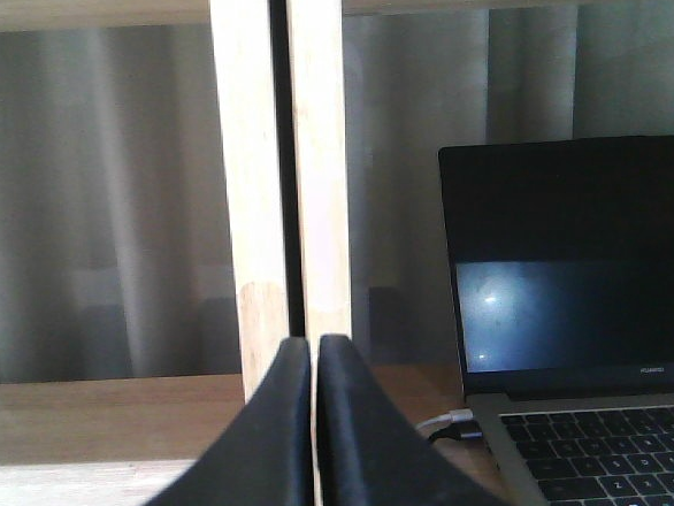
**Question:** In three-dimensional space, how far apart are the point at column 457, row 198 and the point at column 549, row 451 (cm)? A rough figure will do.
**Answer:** about 21 cm

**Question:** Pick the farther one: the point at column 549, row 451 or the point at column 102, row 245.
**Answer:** the point at column 102, row 245

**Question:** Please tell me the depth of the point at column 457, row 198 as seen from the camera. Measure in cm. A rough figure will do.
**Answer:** about 49 cm

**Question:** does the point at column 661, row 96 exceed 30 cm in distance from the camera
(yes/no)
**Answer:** yes

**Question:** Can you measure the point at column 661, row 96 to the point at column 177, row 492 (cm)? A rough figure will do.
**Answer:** about 61 cm

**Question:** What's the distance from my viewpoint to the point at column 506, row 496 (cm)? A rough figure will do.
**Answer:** about 37 cm

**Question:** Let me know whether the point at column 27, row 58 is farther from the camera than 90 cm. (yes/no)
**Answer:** no

